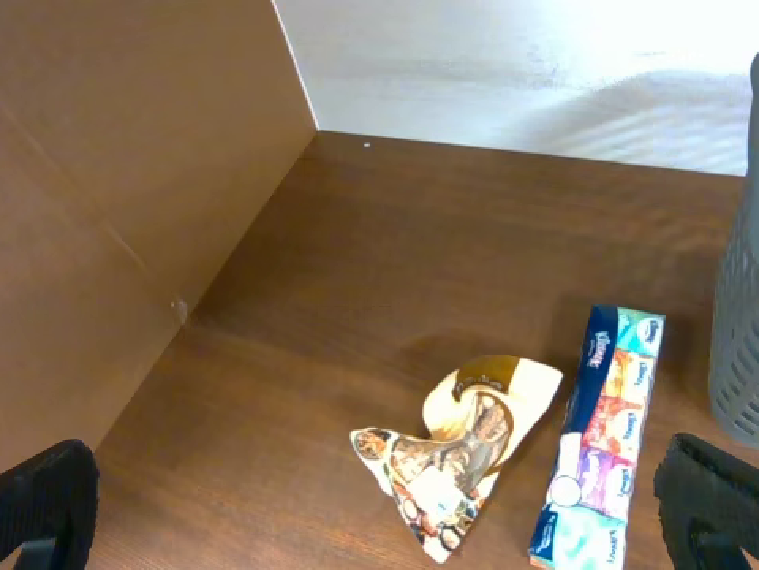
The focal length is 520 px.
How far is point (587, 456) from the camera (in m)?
0.458
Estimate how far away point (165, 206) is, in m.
0.644
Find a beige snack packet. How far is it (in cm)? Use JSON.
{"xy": [486, 404], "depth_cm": 51.8}
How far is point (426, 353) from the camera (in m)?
0.618
